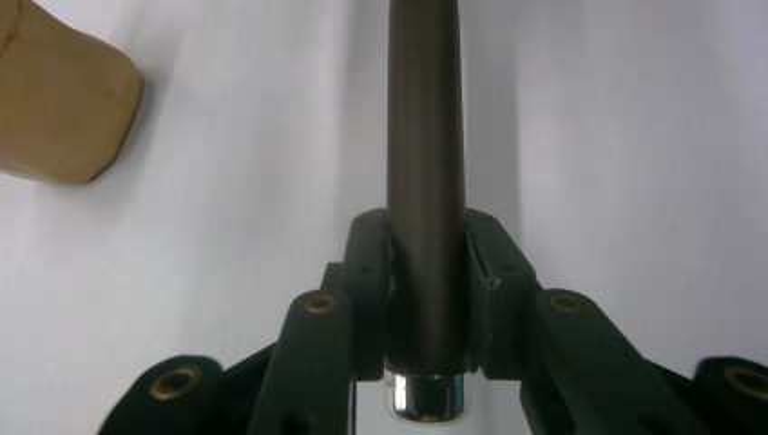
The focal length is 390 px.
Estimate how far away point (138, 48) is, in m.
0.23
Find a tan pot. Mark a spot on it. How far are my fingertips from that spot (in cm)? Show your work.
Where the fingertips would meet: at (418, 244), depth ≈ 11.4 cm
Tan pot: at (71, 80), depth ≈ 17.7 cm
Ahead = object depth − fingertip depth = 17.7 − 11.4 = 6.3 cm
Right of the fingertips ≈ -15.2 cm
Down from the fingertips ≈ -7.0 cm
Distance = √(ahead² + right² + down²) = √(6.3² + (-15.2)² + (-7.0)²) = 17.9 cm
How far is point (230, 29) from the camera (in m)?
0.21
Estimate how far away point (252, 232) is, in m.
0.17
